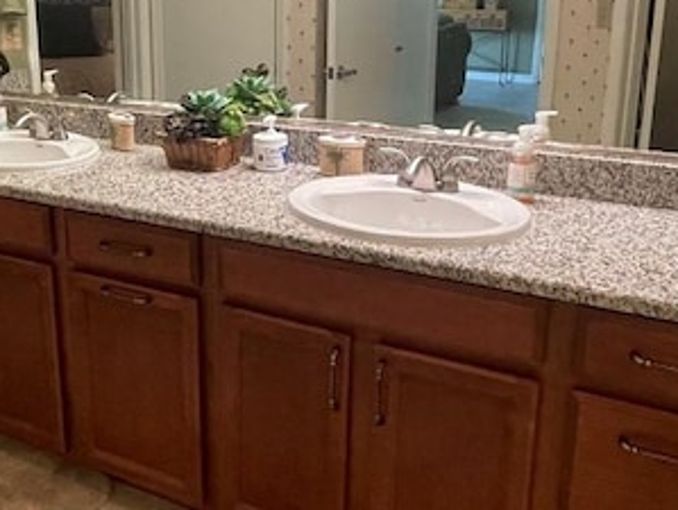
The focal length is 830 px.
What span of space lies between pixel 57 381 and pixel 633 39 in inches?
64.1

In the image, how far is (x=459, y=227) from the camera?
1921 millimetres

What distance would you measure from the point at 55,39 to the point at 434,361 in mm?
1675

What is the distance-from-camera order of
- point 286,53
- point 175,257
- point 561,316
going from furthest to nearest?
point 286,53
point 175,257
point 561,316

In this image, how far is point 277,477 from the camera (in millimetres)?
1950

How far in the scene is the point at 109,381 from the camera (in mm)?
2075

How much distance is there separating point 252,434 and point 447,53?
1037 millimetres

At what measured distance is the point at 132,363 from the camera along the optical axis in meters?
2.02

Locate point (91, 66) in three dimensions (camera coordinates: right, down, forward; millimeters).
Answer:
(-789, -601, 2549)

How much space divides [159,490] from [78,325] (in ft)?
1.52

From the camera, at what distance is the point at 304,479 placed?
192 cm

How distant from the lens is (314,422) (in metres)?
1.86

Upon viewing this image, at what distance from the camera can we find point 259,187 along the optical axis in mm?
2036

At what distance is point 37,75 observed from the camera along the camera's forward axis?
264 cm

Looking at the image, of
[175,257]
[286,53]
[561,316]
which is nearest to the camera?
[561,316]

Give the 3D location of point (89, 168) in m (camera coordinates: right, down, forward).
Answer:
(-0.67, -0.23, 2.16)

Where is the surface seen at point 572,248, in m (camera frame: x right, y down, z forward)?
(0.44, -0.02, 1.69)

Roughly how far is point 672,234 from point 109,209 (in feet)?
3.89

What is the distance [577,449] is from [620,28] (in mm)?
940

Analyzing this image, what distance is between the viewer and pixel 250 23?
2.32m

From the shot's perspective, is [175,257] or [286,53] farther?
[286,53]

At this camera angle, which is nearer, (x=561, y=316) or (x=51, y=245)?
(x=561, y=316)

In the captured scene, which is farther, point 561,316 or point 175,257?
point 175,257
